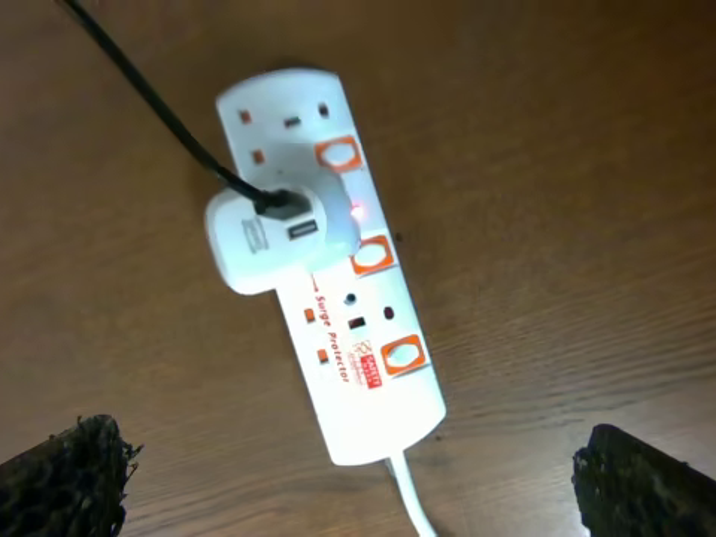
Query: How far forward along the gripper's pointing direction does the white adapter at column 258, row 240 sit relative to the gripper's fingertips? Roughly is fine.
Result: approx. 13 centimetres
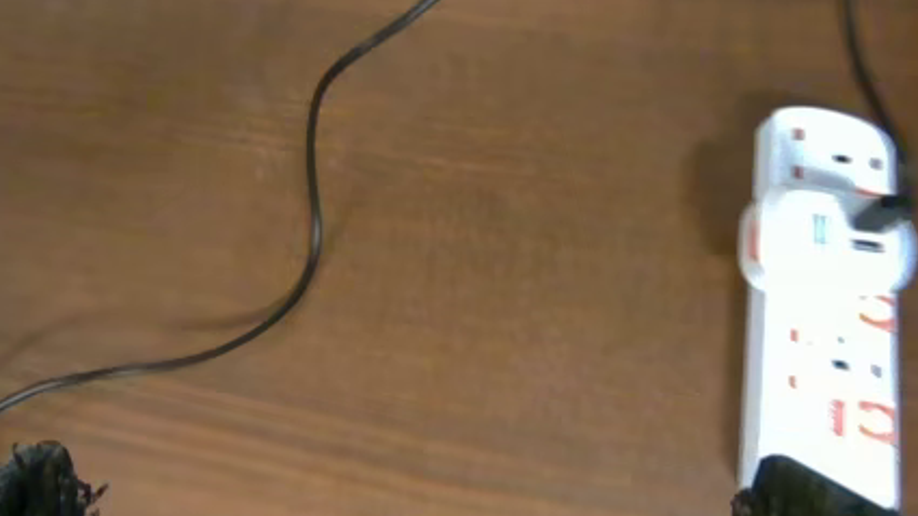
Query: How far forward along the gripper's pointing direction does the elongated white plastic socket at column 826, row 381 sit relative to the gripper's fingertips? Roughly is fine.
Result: approx. 20 centimetres
